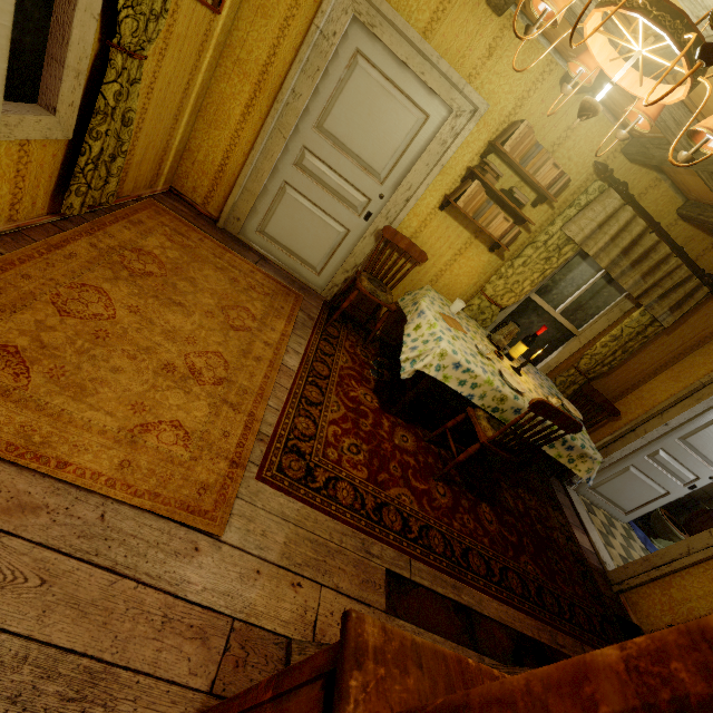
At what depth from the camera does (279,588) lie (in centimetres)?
166

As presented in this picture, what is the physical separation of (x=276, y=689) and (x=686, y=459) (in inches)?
207

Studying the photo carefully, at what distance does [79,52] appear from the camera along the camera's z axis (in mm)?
1815

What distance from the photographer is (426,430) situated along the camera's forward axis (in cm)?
344

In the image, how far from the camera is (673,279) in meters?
3.51

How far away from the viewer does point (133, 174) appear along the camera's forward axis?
2.91m

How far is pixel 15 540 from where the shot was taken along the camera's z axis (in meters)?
1.24

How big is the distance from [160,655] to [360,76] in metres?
3.99

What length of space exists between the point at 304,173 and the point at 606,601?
498 centimetres

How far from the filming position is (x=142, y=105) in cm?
251

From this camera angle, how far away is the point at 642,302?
365cm

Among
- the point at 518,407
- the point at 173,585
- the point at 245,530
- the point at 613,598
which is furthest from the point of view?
the point at 613,598

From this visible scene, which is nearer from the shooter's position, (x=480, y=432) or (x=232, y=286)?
(x=480, y=432)

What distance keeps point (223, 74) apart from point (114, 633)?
3.90 meters

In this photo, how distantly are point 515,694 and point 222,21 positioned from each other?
403 cm

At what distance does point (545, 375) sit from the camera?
4238 mm

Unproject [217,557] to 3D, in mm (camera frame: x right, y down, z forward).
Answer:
(-619, 897, 1590)

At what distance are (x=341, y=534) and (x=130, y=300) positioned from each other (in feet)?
6.44

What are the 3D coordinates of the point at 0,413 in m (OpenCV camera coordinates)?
(-1.45, 0.23, 1.45)

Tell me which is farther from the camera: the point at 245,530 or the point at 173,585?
the point at 245,530

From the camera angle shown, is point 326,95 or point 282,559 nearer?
point 282,559

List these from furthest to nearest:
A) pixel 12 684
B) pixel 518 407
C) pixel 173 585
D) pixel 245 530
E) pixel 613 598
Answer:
pixel 613 598 > pixel 518 407 > pixel 245 530 > pixel 173 585 > pixel 12 684

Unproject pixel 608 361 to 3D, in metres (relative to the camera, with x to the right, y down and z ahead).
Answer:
(2.91, 0.06, 4.12)
